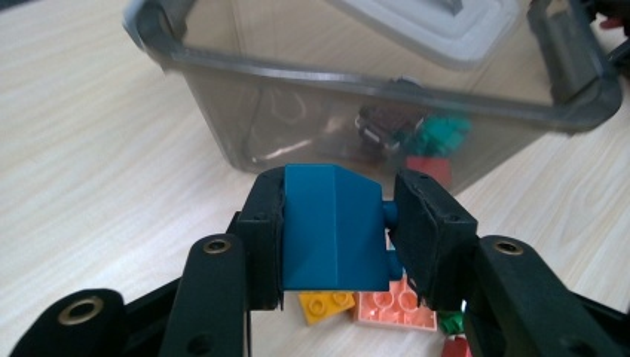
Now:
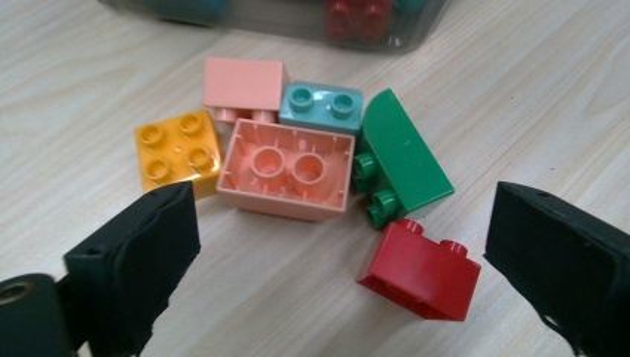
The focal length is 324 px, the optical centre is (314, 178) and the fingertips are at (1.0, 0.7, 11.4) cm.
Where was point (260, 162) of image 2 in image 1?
[380, 299]
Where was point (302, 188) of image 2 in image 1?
[405, 314]
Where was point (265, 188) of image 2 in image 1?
[382, 315]
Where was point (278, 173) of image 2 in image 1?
[390, 305]
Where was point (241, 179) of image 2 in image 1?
[368, 310]
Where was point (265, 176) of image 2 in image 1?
[384, 309]
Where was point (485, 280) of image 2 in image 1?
out of view
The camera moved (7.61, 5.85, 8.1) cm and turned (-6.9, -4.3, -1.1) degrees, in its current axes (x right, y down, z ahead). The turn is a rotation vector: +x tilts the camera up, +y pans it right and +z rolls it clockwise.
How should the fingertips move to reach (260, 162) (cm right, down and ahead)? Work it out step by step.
Same point in image 1: (380, 299)
Lens distortion: small
Without the rotation = (380, 299) rotated by (6.9, 4.3, 1.1) degrees = (401, 259)
Disparity in x = 401 - 260 = 141 px
Pixels from centre = 401 - 314 = 87 px
Depth = (focal length * move right - pixels from centre * move ahead) / disparity = (324 * 7.61 - 87 * 8.1) / 141 = (2465.64 - 704.7) / 141 = 1760.94 / 141 = 12.5 cm
Right of the camera = (x - centre x) * depth / focal length = (260 - 314) * 12.5 / 324 = -2.1 cm
Down from the camera = (y - centre y) * depth / focal length = (162 - 178) * 12.5 / 324 = -0.6 cm
Offset = (right, down, depth) - fingertips = (-2.1, -0.6, 12.5) - (1.0, 0.7, 11.4) = (-3.1, -1.3, 1.1) cm
Would the fingertips close on that exact spot? no
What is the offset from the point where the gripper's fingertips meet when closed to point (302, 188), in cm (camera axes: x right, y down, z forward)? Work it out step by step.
Same point in image 1: (405, 314)
Lens distortion: small
Without the rotation = (405, 314) rotated by (6.9, 4.3, 1.1) degrees = (425, 275)
Disparity in x = 425 - 302 = 123 px
Pixels from centre = 425 - 314 = 111 px
Depth = (focal length * move right - pixels from centre * move ahead) / disparity = (324 * 7.61 - 111 * 8.1) / 123 = (2465.64 - 899.1) / 123 = 1566.54 / 123 = 12.7 cm
Right of the camera = (x - centre x) * depth / focal length = (302 - 314) * 12.7 / 324 = -0.5 cm
Down from the camera = (y - centre y) * depth / focal length = (188 - 178) * 12.7 / 324 = 0.4 cm
Offset = (right, down, depth) - fingertips = (-0.5, 0.4, 12.7) - (1.0, 0.7, 11.4) = (-1.5, -0.3, 1.3) cm
Would the fingertips close on that exact spot? maybe
